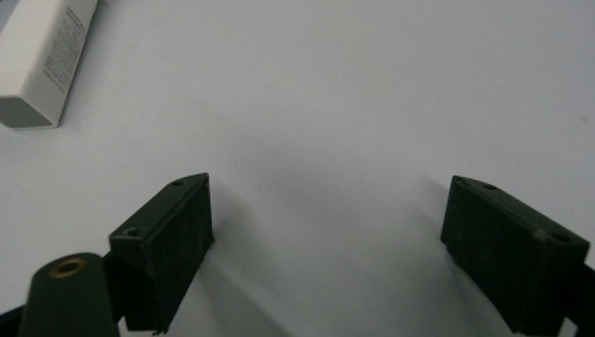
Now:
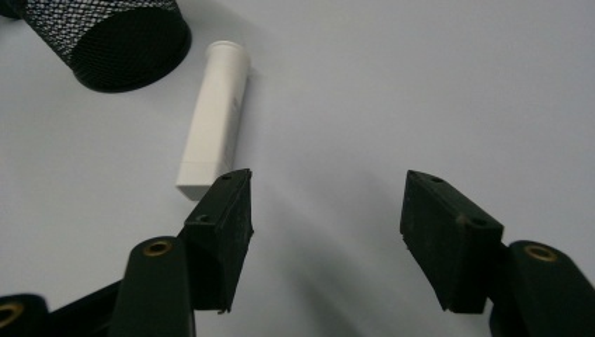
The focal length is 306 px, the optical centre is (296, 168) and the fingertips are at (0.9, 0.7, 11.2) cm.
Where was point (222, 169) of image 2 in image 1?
[41, 83]
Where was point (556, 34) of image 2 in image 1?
out of view
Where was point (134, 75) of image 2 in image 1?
out of view
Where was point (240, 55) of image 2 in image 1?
out of view
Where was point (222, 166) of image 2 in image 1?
[41, 79]
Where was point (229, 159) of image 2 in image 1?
[63, 82]
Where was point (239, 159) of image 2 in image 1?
[80, 90]
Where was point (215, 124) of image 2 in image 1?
[35, 32]
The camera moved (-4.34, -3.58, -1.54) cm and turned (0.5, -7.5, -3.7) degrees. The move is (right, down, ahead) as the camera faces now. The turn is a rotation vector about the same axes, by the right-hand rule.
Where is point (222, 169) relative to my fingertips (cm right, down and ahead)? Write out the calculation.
In image 1: (41, 83)
Lens distortion: small
Without the rotation = (41, 83) rotated by (-0.5, 7.5, 3.7) degrees = (108, 80)
Disparity in x = 108 - 222 = -114 px
Pixels from centre = 108 - 296 = -188 px
Depth = (focal length · move right - pixels from centre · move ahead) / disparity = (306 · (-4.34) - (-188) · (-1.54)) / (-114) = (-1328.04 - 289.52) / (-114) = -1617.56 / (-114) = 14.2 cm
Right of the camera = (x - centre x) · depth / focal length = (222 - 296) · 14.2 / 306 = -3.4 cm
Down from the camera = (y - centre y) · depth / focal length = (169 - 168) · 14.2 / 306 = 0.0 cm
Offset = (right, down, depth) - fingertips = (-3.4, 0.0, 14.2) - (0.9, 0.7, 11.2) = (-4.3, -0.7, 3.0) cm
Would closing now pinch that exact spot? no
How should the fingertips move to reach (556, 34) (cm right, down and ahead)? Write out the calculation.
In image 1: out of view, so can't triangulate
Depth ≈ 18.8 cm
Right of the camera = (x - centre x) · depth / focal length = (556 - 296) · 18.8 / 306 = 16.0 cm
Down from the camera = (y - centre y) · depth / focal length = (34 - 168) · 18.8 / 306 = -8.2 cm
Offset = (right, down, depth) - fingertips = (16.0, -8.2, 18.8) - (0.9, 0.7, 11.2) = (15.1, -8.9, 7.6) cm
Would closing now pinch that exact spot? no
